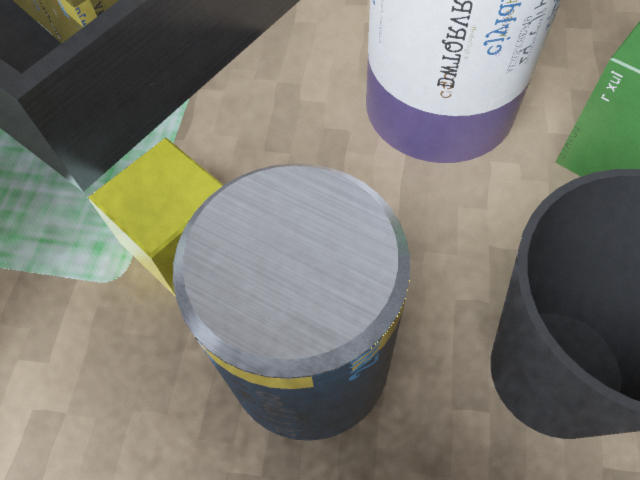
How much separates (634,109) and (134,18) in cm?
24.1

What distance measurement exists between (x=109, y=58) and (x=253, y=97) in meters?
0.091

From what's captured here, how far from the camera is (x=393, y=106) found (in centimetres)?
30.6

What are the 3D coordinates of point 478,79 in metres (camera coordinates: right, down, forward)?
(0.073, -0.074, 0.269)

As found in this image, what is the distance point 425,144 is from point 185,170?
128 millimetres

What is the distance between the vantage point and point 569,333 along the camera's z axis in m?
0.273

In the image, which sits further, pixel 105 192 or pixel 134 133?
pixel 134 133

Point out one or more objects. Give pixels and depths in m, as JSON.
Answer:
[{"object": "block", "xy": [154, 205], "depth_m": 0.265}, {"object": "can", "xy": [296, 294], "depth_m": 0.173}]

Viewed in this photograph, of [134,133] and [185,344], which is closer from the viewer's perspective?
[185,344]

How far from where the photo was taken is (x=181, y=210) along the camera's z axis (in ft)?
0.862

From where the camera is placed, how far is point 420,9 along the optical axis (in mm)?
245

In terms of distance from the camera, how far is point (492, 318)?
0.926 ft

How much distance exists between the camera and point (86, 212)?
320 millimetres

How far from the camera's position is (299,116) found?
1.137ft

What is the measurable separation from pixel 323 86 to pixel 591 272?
0.624 ft

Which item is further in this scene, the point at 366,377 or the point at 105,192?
the point at 105,192

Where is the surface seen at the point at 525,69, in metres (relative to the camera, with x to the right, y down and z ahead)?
(0.098, -0.081, 0.278)

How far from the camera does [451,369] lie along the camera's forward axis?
0.890 ft
